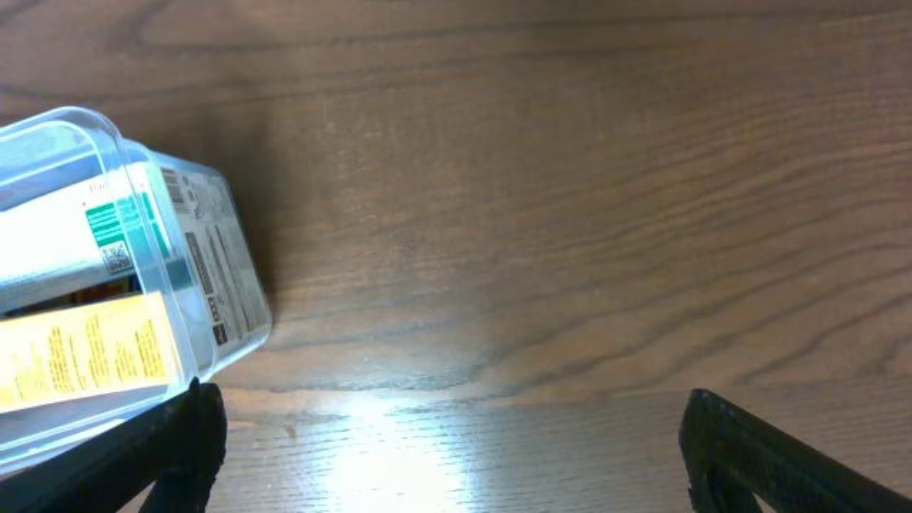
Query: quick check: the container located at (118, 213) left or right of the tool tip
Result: Left, as far as I can tell.
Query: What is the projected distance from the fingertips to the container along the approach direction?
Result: 10.4 cm ahead.
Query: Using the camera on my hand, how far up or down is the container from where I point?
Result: Move 0.9 cm up.
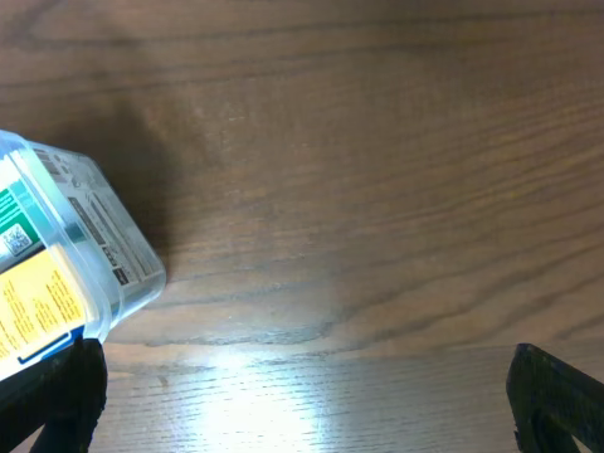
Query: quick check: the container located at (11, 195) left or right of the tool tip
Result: Left, as far as I can tell.
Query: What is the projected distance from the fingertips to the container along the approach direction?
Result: 11.0 cm ahead.
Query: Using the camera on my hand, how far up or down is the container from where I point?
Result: Move 0.3 cm up.
